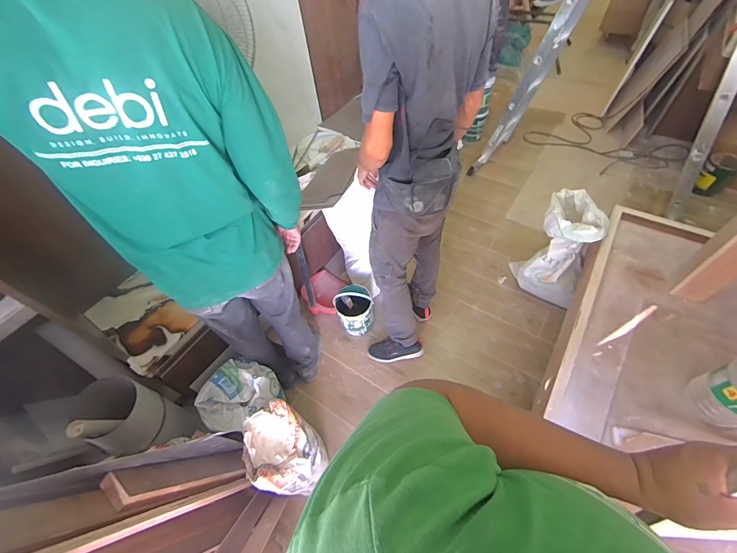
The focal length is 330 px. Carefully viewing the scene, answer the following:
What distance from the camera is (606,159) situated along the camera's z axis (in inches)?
86.91

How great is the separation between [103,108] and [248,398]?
102.9 cm

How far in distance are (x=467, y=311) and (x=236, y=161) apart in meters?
1.28

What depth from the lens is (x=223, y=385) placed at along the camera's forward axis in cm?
120.7

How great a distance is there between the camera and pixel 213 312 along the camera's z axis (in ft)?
3.00

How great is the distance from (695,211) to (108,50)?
8.147ft

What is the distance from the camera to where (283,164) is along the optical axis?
752 mm

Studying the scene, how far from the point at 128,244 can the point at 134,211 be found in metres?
0.11

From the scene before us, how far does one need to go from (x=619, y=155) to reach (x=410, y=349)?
2016 millimetres

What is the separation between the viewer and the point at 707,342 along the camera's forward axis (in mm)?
1129

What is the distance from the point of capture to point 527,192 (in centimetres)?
215.7

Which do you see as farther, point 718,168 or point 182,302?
point 718,168

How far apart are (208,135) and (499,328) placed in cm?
142.1

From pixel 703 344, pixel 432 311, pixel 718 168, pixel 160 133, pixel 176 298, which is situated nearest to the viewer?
pixel 160 133

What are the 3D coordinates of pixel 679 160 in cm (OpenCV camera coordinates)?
(197.7, -73.6, 210.5)

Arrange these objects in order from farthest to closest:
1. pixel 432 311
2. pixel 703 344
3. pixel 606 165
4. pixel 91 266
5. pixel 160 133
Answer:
pixel 606 165 → pixel 432 311 → pixel 91 266 → pixel 703 344 → pixel 160 133

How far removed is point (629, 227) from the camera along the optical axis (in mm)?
1391

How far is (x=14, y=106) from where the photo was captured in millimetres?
463

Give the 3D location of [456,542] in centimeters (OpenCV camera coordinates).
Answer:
(4.1, 12.2, 15.2)

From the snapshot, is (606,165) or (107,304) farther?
(606,165)

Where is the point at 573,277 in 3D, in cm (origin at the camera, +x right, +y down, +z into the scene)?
(94.2, 0.4, 151.8)

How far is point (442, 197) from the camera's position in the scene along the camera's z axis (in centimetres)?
92.7

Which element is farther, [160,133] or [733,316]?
[733,316]
